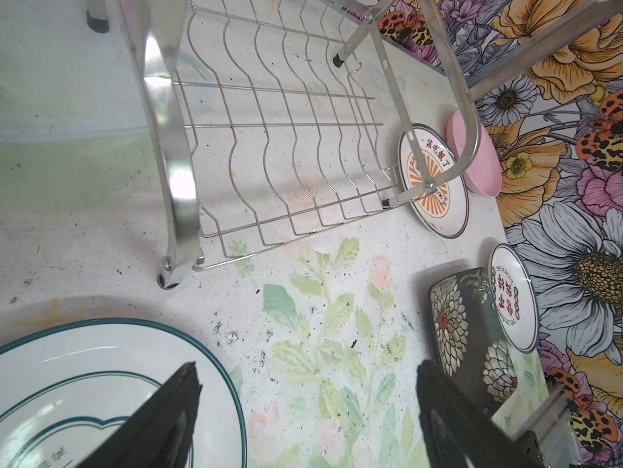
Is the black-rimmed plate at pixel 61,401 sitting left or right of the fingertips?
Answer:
From what I can see, left.
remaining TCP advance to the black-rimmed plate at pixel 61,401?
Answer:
50 mm ahead.
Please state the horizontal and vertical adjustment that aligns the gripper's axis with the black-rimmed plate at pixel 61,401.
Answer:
It's 162 mm left and 88 mm down.
